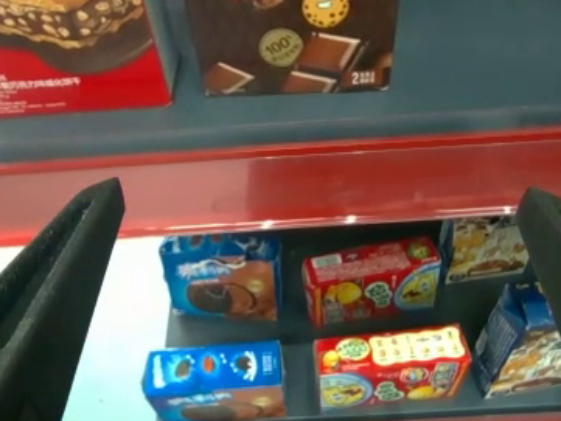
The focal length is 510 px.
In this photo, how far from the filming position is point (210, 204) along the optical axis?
0.23 metres

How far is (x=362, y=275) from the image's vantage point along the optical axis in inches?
20.69

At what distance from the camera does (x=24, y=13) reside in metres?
0.20

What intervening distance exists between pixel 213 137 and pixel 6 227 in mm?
105

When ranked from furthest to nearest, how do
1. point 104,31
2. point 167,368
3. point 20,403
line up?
1. point 167,368
2. point 104,31
3. point 20,403

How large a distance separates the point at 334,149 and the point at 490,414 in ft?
1.32

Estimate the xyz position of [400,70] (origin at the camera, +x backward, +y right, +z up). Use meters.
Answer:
(-0.245, 0.057, 0.067)

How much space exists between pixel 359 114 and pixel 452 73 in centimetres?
5.3

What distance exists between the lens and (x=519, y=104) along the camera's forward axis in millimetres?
224

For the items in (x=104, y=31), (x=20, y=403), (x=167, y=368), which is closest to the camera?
(x=20, y=403)

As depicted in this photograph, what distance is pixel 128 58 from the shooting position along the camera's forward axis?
0.723ft

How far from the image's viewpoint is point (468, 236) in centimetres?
54.9

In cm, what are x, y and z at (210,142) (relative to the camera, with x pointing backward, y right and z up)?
(-22.5, -3.1, 3.0)

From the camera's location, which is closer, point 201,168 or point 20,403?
point 20,403

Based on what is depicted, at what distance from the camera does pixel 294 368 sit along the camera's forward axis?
20.98 inches

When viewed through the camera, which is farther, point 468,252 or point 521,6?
point 468,252

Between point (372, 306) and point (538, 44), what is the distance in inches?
14.14

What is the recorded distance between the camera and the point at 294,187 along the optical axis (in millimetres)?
228

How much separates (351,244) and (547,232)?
46.0 cm

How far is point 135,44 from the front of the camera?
216 mm

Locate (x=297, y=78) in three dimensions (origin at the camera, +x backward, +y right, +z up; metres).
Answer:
(-0.232, 0.008, 0.059)

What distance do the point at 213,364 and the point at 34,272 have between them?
39.2 cm

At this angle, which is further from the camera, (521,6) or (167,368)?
(167,368)
